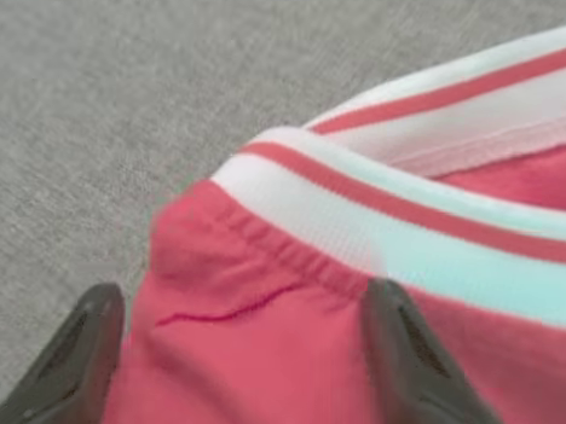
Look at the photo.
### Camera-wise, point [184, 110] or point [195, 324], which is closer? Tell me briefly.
Point [195, 324], by the look of it.

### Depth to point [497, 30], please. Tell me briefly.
About 0.138 meters from the camera.

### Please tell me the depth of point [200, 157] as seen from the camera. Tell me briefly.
Estimated at 0.128 meters.

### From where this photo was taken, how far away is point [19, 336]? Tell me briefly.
0.113 meters.

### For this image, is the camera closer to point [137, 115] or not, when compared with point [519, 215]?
No.

